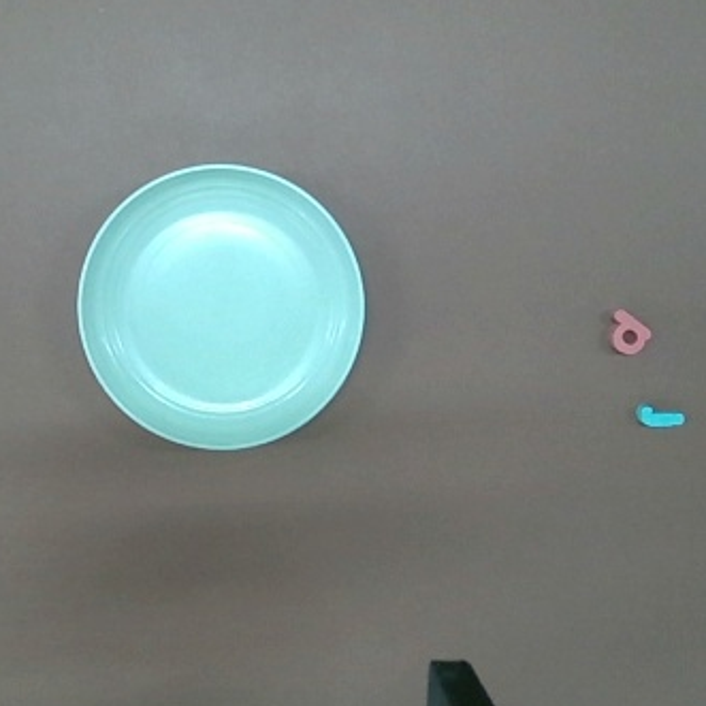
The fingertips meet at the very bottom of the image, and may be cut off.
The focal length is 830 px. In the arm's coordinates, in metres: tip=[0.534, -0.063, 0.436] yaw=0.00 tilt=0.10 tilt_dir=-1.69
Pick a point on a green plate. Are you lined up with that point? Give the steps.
Green plate: at (225, 306)
Where the gripper would land: (231, 341)
Gap right in the picture ≈ -0.004 m
Gap up in the picture ≈ 0.025 m
Picture right, in the arm's axes = (cos(yaw), sin(yaw)) = (cos(0.00), sin(0.00)) = (1.000, 0.000)
Picture up, in the arm's axes = (-sin(yaw), cos(yaw)) = (0.000, 1.000)
Move = gap right × picture right + gap up × picture up = -0.004 × (1.000, 0.000) + 0.025 × (0.000, 1.000) = (-0.004, 0.025) m
New position = tip + move = (0.534, -0.063) + (-0.004, 0.025) = (0.530, -0.038) m
Distance to move = √((-0.004)² + 0.025²) = 0.025 m
Lined up (within 0.02 m)? 0.025 ≥ 0.02, so no
